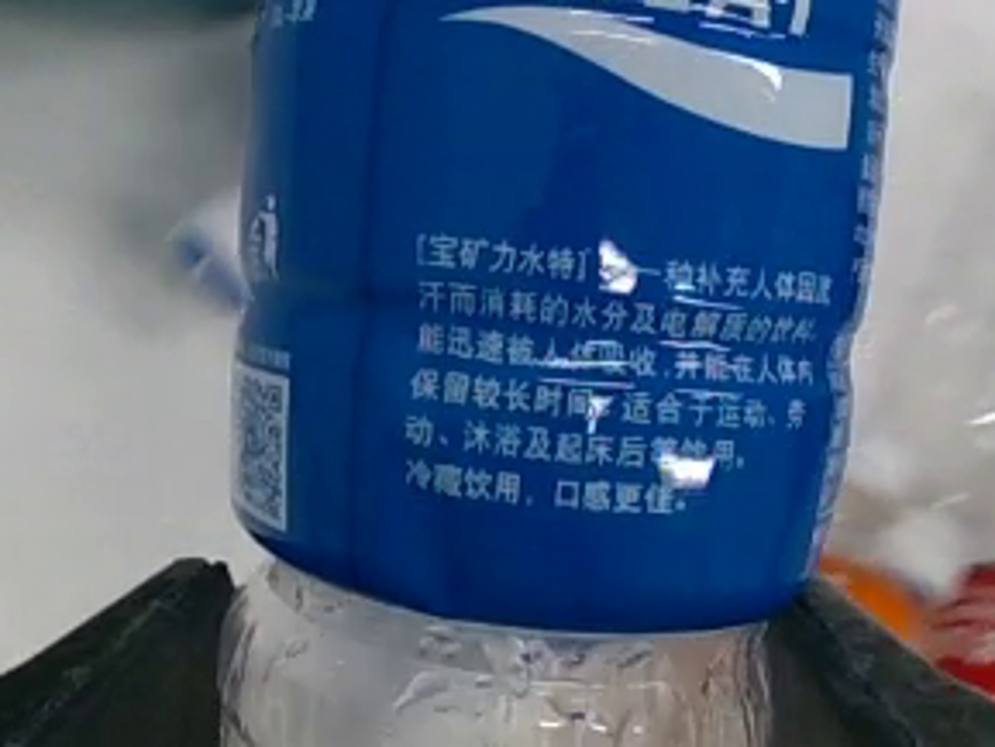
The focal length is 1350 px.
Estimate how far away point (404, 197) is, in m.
0.109
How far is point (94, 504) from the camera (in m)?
0.325
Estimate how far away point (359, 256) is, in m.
0.112
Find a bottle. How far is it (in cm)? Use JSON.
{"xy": [580, 32], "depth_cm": 10.6}
